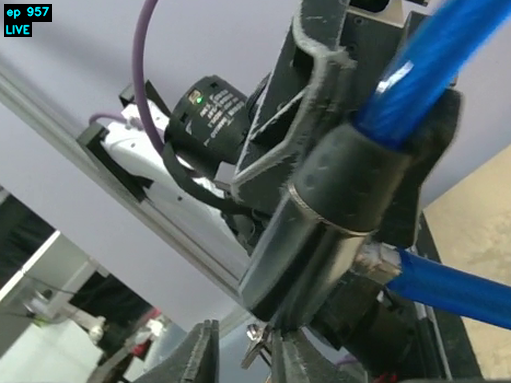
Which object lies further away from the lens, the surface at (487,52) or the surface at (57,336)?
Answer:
the surface at (57,336)
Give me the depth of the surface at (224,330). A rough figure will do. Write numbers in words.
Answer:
ninety-seven centimetres
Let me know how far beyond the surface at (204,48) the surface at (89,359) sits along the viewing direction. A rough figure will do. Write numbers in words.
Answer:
two hundred twenty-six centimetres
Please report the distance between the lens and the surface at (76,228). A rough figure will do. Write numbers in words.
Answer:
one hundred one centimetres
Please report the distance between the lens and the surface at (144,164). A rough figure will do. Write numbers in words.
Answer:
forty-five centimetres
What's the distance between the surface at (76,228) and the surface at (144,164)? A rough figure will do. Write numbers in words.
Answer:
sixty-four centimetres
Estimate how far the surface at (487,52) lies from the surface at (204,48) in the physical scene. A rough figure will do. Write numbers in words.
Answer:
thirty-eight centimetres
